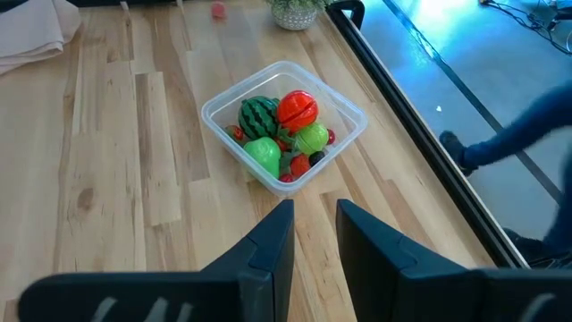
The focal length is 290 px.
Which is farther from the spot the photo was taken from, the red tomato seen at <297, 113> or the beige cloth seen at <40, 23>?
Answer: The farther one is the beige cloth.
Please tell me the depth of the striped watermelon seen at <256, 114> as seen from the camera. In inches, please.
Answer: 15.5 inches, roughly.
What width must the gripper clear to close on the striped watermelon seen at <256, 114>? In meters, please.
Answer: Around 0.052 meters, I'd say.
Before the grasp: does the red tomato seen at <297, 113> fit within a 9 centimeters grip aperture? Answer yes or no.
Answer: Yes.
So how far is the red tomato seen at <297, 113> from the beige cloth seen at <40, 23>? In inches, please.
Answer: It's about 17.9 inches.
